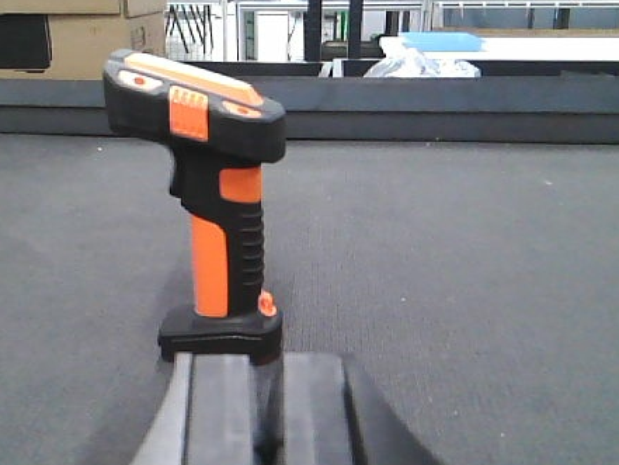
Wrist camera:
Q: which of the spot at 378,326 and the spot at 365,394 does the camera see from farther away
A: spot at 378,326
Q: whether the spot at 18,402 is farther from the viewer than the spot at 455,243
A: No.
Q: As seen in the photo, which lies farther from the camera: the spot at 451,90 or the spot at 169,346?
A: spot at 451,90
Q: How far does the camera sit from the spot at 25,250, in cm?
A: 59.7
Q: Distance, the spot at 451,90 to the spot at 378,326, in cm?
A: 53.4
